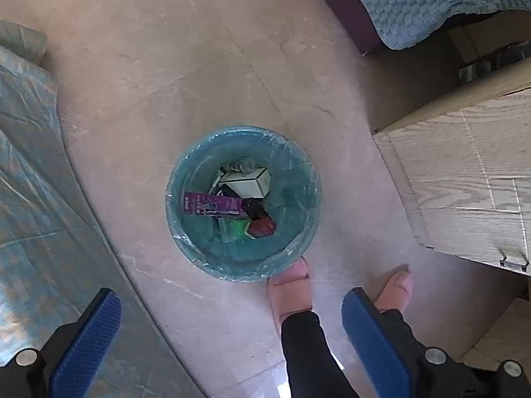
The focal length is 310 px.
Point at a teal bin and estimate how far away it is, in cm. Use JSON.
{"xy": [292, 202], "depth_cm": 55.0}
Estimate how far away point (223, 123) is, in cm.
69.9
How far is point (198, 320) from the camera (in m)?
0.72
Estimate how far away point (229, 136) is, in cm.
47.3
